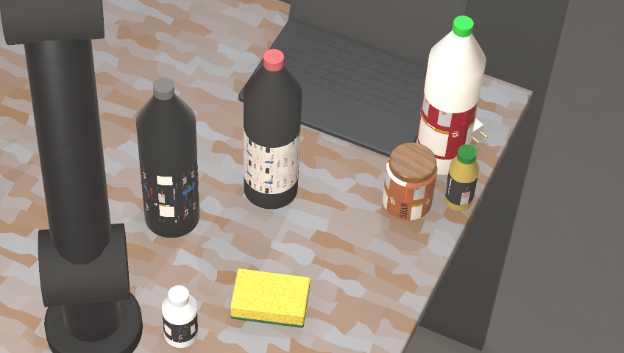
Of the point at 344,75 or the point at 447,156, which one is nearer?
the point at 447,156

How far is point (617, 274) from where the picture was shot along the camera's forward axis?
11.164 feet

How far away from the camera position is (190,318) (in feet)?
6.841

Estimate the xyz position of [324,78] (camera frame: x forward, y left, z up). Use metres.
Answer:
(2.469, -0.022, 0.169)

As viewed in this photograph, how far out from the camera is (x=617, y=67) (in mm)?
3825

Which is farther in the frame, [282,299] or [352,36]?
[352,36]

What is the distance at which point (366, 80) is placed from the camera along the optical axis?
246.8cm

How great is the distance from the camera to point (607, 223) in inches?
137.70

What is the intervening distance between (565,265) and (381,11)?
117.7cm

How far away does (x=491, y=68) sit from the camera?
101.63 inches

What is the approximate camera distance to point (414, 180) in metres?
2.217

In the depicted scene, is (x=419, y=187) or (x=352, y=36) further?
(x=352, y=36)

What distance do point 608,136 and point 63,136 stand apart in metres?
2.133

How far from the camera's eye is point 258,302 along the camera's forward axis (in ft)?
7.057

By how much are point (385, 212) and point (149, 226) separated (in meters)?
0.378

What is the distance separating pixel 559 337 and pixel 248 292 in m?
1.321

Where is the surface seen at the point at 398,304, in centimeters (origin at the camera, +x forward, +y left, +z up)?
(219.8, -13.3, -19.7)
